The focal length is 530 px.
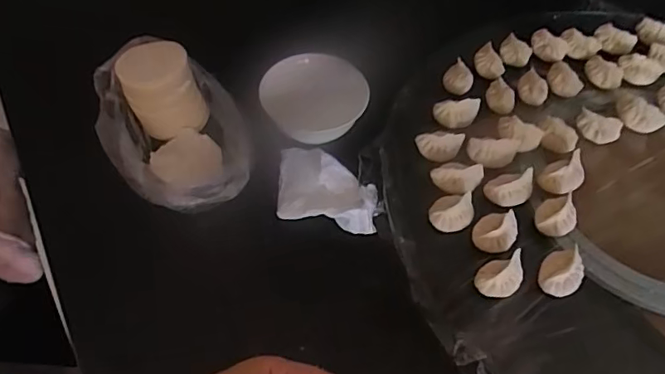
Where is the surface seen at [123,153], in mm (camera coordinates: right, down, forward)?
(-228, -36, 576)

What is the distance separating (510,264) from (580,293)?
0.247ft

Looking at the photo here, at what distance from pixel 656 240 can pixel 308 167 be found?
1.203 feet

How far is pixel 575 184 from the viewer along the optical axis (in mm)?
552

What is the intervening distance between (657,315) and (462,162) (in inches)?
9.13

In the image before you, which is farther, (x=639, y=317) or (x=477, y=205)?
(x=477, y=205)

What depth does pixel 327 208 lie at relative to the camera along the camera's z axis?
0.556 meters

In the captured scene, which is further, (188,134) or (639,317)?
(188,134)

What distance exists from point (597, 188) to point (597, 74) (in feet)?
0.584

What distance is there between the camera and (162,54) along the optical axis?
60.4cm

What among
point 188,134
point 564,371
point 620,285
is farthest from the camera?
point 188,134

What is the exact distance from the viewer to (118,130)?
23.06 inches

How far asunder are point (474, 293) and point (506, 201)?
0.352 feet

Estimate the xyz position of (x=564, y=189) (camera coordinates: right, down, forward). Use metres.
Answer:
(0.238, 0.003, 0.549)

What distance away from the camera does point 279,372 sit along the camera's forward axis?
10.86 inches

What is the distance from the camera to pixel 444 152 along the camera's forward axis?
579 millimetres

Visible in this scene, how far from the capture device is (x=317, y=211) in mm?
557

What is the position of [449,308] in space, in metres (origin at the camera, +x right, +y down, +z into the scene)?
(0.107, 0.111, 0.485)

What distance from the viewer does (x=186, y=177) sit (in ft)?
1.884

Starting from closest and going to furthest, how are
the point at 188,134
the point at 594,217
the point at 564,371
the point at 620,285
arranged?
the point at 564,371 → the point at 620,285 → the point at 594,217 → the point at 188,134

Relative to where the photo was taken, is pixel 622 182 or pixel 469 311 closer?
pixel 469 311

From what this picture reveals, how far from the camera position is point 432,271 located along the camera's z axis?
20.10 inches

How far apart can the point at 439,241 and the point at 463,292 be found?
59 mm
